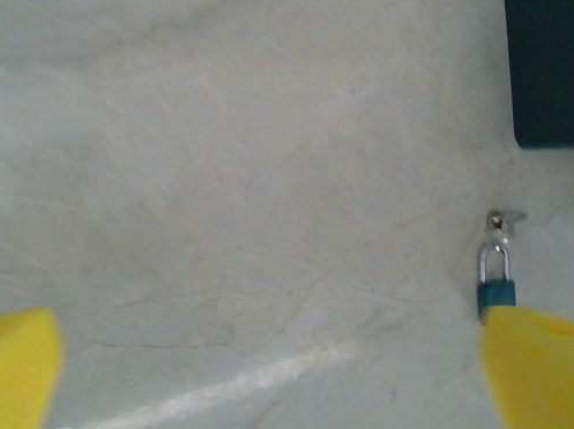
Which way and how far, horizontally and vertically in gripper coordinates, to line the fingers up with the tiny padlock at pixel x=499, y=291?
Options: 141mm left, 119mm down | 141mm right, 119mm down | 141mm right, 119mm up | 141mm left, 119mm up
141mm right, 119mm down
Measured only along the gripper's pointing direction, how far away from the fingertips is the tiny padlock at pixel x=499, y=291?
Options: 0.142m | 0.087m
0.142m
